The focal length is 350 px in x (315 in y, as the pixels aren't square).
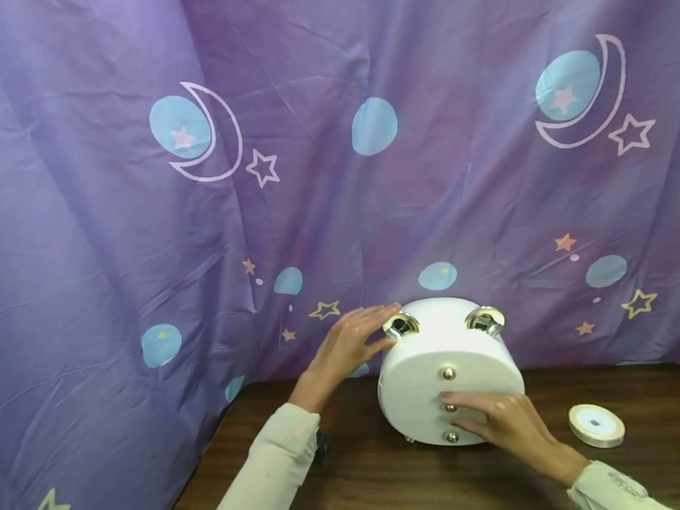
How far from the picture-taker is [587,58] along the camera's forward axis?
1.466 ft

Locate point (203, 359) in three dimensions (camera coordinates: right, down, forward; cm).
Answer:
(-25.9, 22.1, 68.0)

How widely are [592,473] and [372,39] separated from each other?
0.669 m

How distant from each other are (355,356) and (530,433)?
26.1 cm

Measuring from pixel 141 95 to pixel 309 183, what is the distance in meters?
0.255

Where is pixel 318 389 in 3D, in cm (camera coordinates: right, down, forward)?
(-2.9, 20.9, 48.9)

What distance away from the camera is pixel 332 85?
0.508m

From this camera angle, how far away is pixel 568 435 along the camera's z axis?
0.590m

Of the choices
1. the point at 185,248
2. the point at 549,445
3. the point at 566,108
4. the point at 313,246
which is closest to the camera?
the point at 549,445

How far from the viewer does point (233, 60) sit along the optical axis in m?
0.516

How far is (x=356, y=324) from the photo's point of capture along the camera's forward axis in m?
0.530

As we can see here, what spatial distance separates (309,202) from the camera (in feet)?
1.953

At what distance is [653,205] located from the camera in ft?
1.790

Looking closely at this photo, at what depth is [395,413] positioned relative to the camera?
0.577 meters

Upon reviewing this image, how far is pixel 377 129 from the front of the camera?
518 millimetres

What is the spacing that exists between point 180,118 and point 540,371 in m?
0.913

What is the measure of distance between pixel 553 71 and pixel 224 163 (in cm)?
51.6

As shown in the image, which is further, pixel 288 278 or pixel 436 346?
pixel 288 278

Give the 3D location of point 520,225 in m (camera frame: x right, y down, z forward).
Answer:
(0.308, -0.055, 0.572)

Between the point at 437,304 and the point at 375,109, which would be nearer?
the point at 375,109

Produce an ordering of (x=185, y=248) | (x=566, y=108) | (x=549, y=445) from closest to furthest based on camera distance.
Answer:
1. (x=549, y=445)
2. (x=566, y=108)
3. (x=185, y=248)

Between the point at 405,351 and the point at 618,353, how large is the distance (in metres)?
0.495

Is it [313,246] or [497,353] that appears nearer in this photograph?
[497,353]
